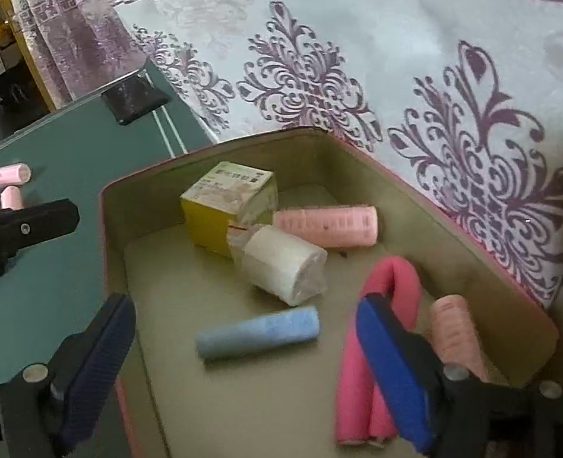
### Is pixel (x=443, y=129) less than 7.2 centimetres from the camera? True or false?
False.

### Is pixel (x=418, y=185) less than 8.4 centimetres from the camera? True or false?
False.

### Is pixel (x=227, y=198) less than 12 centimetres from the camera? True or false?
False.

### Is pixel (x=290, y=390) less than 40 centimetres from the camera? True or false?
True.

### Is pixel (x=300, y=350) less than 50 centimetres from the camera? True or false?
True.

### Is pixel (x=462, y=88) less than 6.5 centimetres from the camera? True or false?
False.

